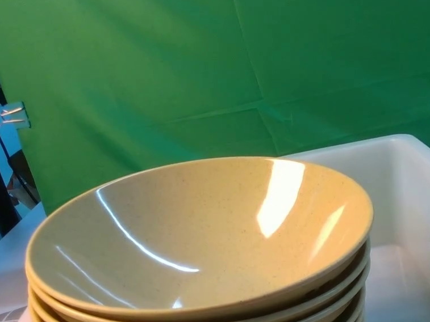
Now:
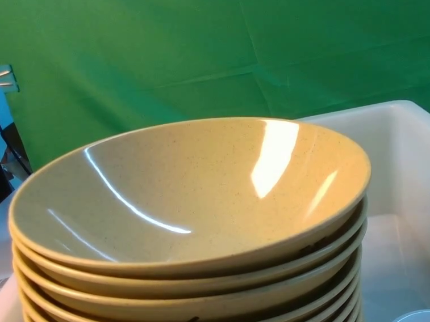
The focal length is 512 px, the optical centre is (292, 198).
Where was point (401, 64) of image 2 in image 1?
[402, 99]
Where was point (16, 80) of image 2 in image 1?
[28, 117]
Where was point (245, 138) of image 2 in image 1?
[252, 177]
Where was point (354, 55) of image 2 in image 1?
[356, 90]
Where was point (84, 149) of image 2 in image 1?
[96, 190]
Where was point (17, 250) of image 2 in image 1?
[34, 293]
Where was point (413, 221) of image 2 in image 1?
[416, 253]
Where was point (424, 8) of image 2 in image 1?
[423, 45]
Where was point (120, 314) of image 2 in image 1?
out of view
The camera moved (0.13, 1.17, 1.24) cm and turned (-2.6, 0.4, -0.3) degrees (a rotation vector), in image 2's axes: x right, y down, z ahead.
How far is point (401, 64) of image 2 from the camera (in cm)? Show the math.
Same point in image 1: (402, 99)
Lens distortion: small
With the camera's turn undone = (402, 99) rotated by (2.6, -0.4, 0.3) degrees = (400, 75)
Parallax in y = 75 − 64 = 11 px
Pixels from centre = 75 − 198 = -123 px
Depth = (focal length × move down − pixels from centre × move ahead) / parallax = (512 × 1.17 − (-123) × 1.24) / 11 = (599.04 − (-152.52)) / 11 = 751.56 / 11 = 68.3 cm
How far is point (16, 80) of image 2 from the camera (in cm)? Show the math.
Same point in image 1: (28, 117)
Lens distortion: small
With the camera's turn undone = (28, 117) rotated by (2.6, -0.4, 0.3) degrees = (22, 91)
Parallax in y = 91 − 80 = 11 px
Pixels from centre = 91 − 198 = -107 px
Depth = (focal length × move down − pixels from centre × move ahead) / parallax = (512 × 1.17 − (-107) × 1.24) / 11 = (599.04 − (-132.68)) / 11 = 731.72 / 11 = 66.5 cm
